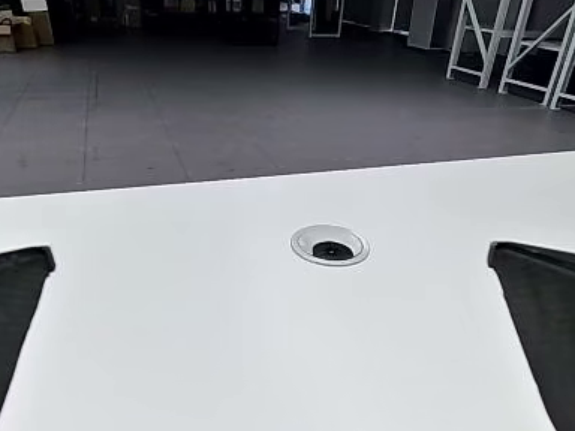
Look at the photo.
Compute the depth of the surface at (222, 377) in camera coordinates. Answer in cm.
24.8 centimeters
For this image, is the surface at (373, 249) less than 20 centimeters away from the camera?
nope
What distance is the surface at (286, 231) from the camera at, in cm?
39.2 centimeters
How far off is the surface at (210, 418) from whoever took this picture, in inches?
8.9 inches
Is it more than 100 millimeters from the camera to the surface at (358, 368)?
yep
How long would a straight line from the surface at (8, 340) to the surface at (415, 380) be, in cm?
22.1 centimeters
